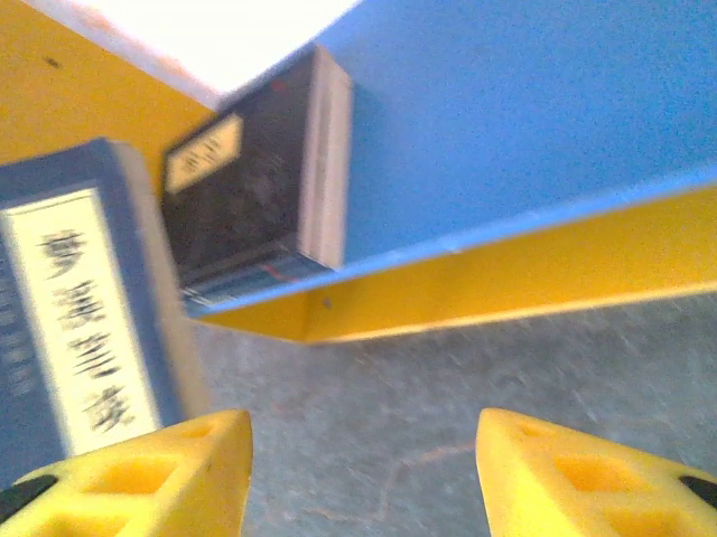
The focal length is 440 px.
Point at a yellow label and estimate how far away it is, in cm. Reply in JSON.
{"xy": [63, 254], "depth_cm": 14.7}
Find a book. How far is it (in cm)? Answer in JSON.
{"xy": [254, 181], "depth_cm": 26.1}
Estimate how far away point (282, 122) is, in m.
0.257
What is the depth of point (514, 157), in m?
0.177
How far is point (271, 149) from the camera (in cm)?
25.8
